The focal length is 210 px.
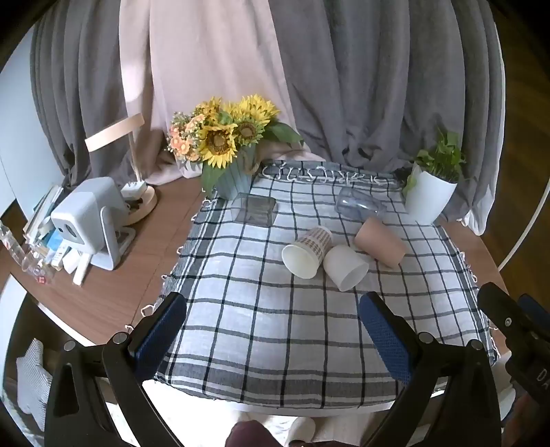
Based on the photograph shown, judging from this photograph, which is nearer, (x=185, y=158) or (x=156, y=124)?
(x=185, y=158)

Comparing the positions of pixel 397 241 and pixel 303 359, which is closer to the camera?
pixel 303 359

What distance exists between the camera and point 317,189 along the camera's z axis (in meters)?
0.600

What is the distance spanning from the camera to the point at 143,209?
1.716 feet

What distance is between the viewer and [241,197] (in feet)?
1.645

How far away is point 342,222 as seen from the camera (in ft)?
1.627

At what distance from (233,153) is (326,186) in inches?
12.94

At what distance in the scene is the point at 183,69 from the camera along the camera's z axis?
0.400 metres

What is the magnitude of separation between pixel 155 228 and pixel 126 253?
0.107 metres

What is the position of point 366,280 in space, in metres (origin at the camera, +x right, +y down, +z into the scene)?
(0.183, 0.091, 0.375)

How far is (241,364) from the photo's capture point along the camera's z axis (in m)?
0.272

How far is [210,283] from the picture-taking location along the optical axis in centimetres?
37.9

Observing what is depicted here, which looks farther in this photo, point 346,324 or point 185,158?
point 185,158

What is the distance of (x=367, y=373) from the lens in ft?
0.809

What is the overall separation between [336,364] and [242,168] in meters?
0.464

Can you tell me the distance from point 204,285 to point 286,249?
0.168m

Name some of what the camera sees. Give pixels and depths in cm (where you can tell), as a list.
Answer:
- wooden table (113,285): 36.8 cm
- sunflower vase (233,151): 38.4 cm
- tan cup (380,241): 37.7 cm
- checked cloth (268,309): 34.1 cm
- clear square glass (254,209)
- white plant pot (429,192): 42.3 cm

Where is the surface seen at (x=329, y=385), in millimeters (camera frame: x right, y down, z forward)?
(84, 223, 242)
